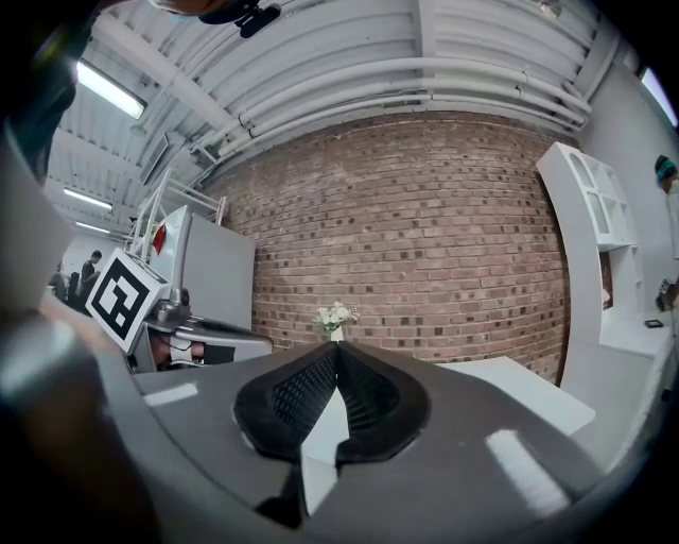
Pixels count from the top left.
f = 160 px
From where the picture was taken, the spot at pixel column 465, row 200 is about 0.758 meters away.
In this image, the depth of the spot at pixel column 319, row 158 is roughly 1.104 meters.
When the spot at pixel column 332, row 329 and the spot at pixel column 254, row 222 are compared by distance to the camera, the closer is the spot at pixel column 332, row 329.
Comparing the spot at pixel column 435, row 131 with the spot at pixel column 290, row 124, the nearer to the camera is the spot at pixel column 435, row 131.
